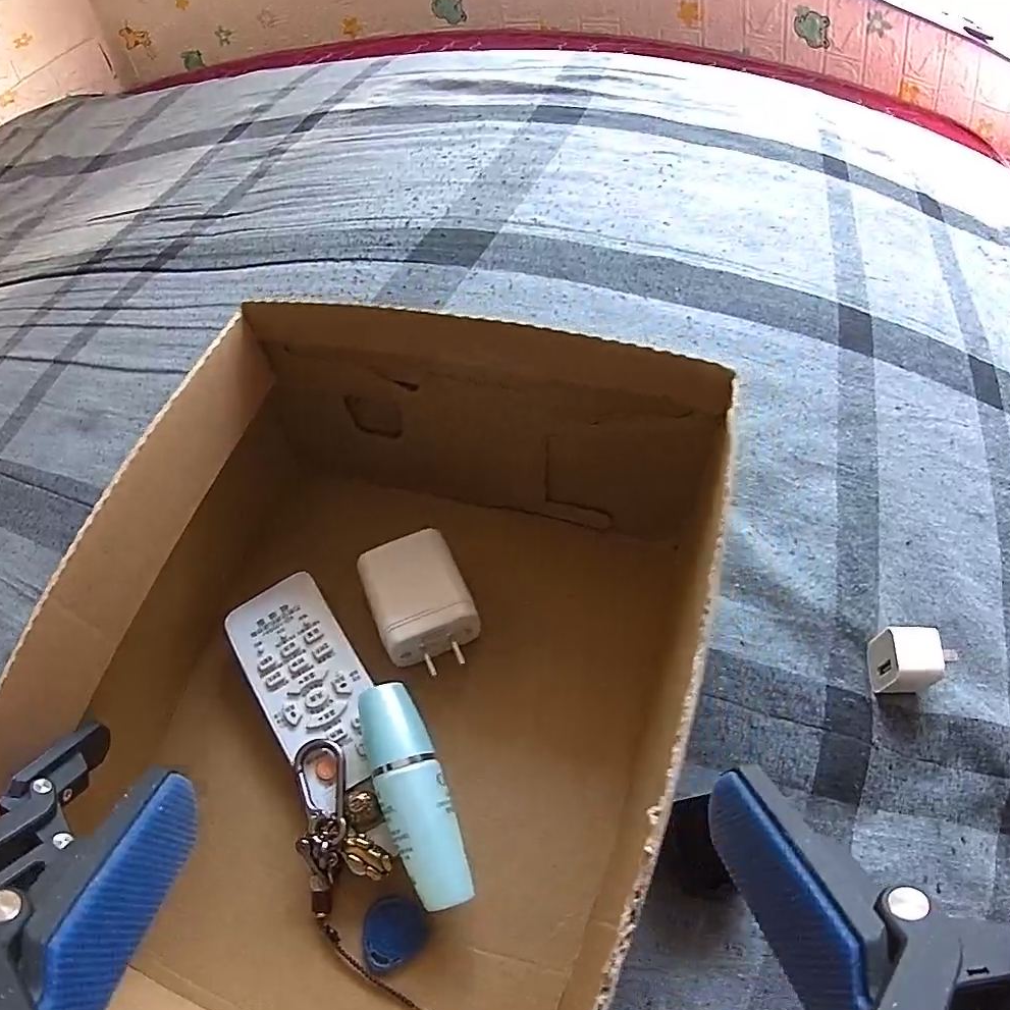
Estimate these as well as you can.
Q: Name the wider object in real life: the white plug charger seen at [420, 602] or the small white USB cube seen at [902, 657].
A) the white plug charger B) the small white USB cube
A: A
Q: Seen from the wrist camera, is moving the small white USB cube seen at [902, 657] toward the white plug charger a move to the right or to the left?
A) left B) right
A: A
